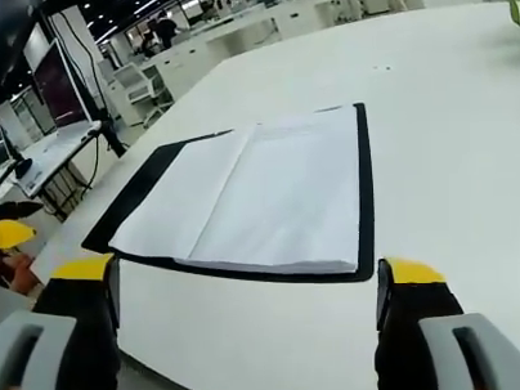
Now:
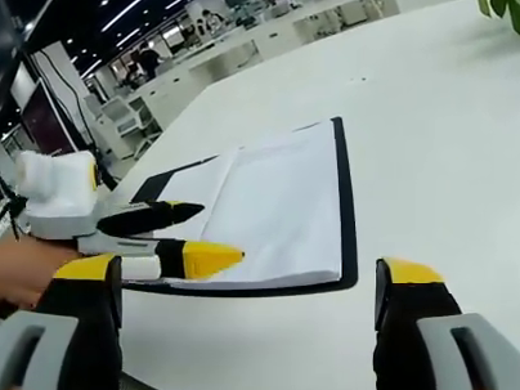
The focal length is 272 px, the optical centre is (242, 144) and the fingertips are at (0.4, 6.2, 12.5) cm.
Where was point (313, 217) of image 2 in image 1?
[330, 203]
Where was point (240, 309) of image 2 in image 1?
[249, 293]
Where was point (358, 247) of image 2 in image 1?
[375, 239]
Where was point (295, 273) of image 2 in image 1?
[309, 260]
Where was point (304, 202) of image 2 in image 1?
[322, 187]
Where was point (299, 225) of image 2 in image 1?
[315, 211]
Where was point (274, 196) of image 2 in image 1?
[291, 177]
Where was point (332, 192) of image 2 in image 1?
[352, 179]
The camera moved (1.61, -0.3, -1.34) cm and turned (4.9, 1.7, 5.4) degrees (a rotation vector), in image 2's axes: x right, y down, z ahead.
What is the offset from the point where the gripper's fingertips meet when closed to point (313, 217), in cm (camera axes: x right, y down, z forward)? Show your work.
Same point in image 1: (330, 203)
Lens distortion: too large to triangulate
Depth ≈ 28.9 cm
Right of the camera ≈ 7.9 cm
Down from the camera ≈ 8.2 cm
From the fingertips = (right, down, depth) − fingertips = (7.9, 8.2, 28.9) − (0.4, 6.2, 12.5) = (7.5, 2.0, 16.4) cm
If I closed now, would that point be between the fingertips? no
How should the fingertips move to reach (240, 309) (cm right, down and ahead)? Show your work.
Same point in image 1: (249, 293)
Lens distortion: too large to triangulate
Depth ≈ 24.1 cm
Right of the camera ≈ -0.2 cm
Down from the camera ≈ 16.9 cm
From the fingertips = (right, down, depth) − fingertips = (-0.2, 16.9, 24.1) − (0.4, 6.2, 12.5) = (-0.6, 10.7, 11.6) cm
If I closed now, would that point be between the fingertips? no
